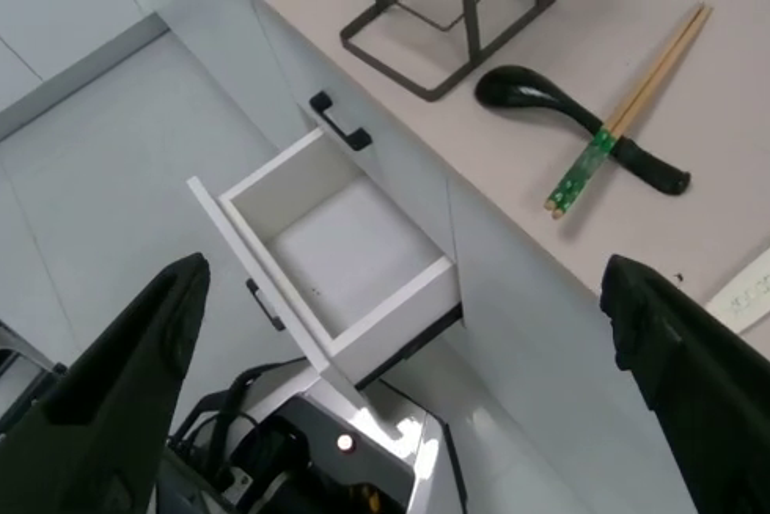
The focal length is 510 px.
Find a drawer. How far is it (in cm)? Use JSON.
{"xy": [355, 285], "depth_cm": 81.8}
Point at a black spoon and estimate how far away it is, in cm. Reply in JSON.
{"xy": [513, 87], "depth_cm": 36.8}
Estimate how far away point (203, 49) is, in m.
1.254
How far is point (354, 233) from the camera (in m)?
0.852
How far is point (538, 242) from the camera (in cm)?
33.8
